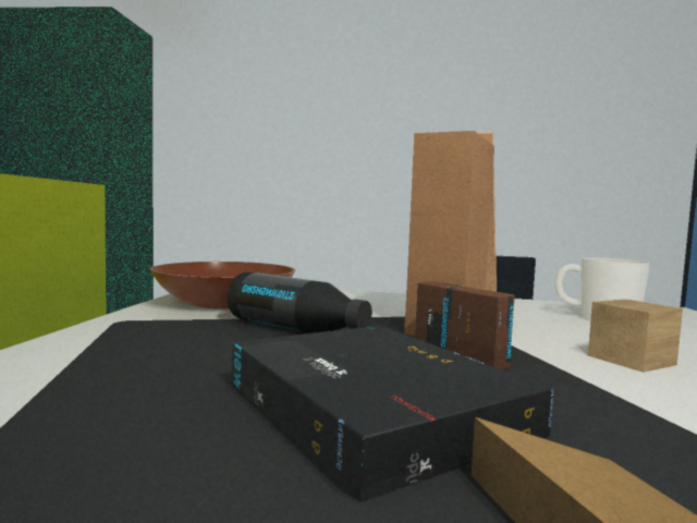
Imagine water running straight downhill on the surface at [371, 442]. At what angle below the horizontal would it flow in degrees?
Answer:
About 89 deg.
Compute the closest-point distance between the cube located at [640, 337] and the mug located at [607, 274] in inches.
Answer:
About 5.1in.
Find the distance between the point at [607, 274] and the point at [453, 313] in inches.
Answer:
About 11.7in.
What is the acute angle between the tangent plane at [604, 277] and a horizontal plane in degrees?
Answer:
About 86 deg.
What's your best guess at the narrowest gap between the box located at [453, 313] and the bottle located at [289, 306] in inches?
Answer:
About 1.9in.
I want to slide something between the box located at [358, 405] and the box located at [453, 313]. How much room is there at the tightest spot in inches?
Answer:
About 2.1in.
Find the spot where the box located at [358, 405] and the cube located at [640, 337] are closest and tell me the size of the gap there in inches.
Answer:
About 7.5in.
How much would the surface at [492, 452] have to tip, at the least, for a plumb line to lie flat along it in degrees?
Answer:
About 0 deg.
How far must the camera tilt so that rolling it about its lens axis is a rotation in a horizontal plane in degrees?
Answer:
About 85 deg.
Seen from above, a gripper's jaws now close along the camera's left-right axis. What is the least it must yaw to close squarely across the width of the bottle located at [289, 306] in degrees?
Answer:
About 56 deg.
